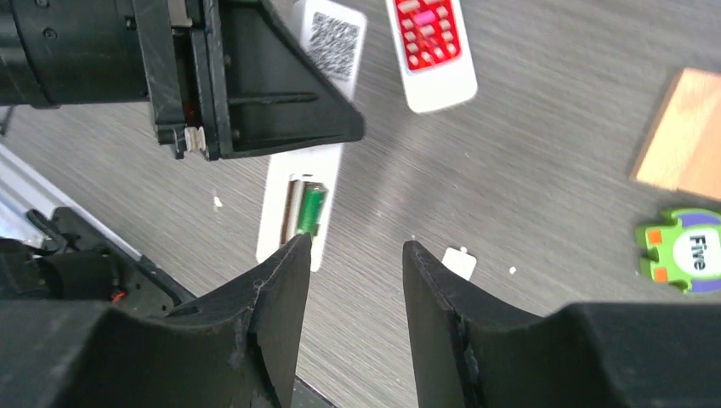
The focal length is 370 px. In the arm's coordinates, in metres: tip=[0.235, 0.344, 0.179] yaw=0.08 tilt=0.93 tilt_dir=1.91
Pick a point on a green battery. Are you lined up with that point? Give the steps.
Green battery: at (314, 197)
Spot straight below the gripper: (424, 227)
Offset right in the image ~ -0.041 m
Offset up in the image ~ 0.021 m
Image right, in the arm's axes = (cos(yaw), sin(yaw)) = (cos(0.08), sin(0.08)) = (0.997, 0.080)
Image up, in the arm's axes = (-sin(yaw), cos(yaw)) = (-0.080, 0.997)
Move = offset right * image right + offset up * image up = -0.041 * (0.997, 0.080) + 0.021 * (-0.080, 0.997) = (-0.043, 0.018) m
New position = tip + move = (0.235, 0.344) + (-0.043, 0.018) = (0.192, 0.362) m
Length of the move = sqrt((-0.043)**2 + 0.018**2) = 0.047 m
Lined up (within 0.02 m)? 0.047 >= 0.02, so no
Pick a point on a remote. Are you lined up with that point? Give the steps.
Remote: at (427, 20)
Spot straight below the gripper: (424, 227)
Offset right in the image ~ 0.007 m
Offset up in the image ~ 0.159 m
Image right, in the arm's axes = (cos(yaw), sin(yaw)) = (cos(0.08), sin(0.08)) = (0.997, 0.080)
Image up, in the arm's axes = (-sin(yaw), cos(yaw)) = (-0.080, 0.997)
Move = offset right * image right + offset up * image up = 0.007 * (0.997, 0.080) + 0.159 * (-0.080, 0.997) = (-0.006, 0.159) m
New position = tip + move = (0.235, 0.344) + (-0.006, 0.159) = (0.229, 0.503) m
Length of the move = sqrt((-0.006)**2 + 0.159**2) = 0.159 m
Lined up (within 0.02 m)? 0.159 >= 0.02, so no
